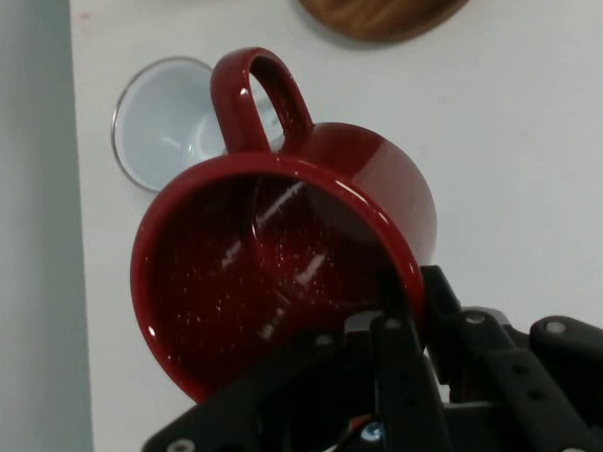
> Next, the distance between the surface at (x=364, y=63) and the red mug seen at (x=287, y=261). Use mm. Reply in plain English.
Taking depth into account, the surface at (x=364, y=63) and the red mug seen at (x=287, y=261) are 221 millimeters apart.
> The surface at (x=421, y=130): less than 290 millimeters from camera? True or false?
false
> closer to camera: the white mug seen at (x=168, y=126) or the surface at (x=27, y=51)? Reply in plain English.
Out of the white mug seen at (x=168, y=126) and the surface at (x=27, y=51), closest to the camera is the white mug seen at (x=168, y=126).
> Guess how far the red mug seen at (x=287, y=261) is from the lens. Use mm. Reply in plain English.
The camera is separated from the red mug seen at (x=287, y=261) by 248 millimeters.
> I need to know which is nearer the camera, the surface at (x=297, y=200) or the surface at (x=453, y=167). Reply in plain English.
Checking the surface at (x=297, y=200) against the surface at (x=453, y=167), the one with less depth is the surface at (x=297, y=200).
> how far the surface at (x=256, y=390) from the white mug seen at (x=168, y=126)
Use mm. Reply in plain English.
distance from the surface at (x=256, y=390) to the white mug seen at (x=168, y=126) is roughly 315 millimeters
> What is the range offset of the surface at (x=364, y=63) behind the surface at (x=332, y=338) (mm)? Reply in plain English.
The front-to-back separation from the surface at (x=332, y=338) back to the surface at (x=364, y=63) is 281 millimeters.
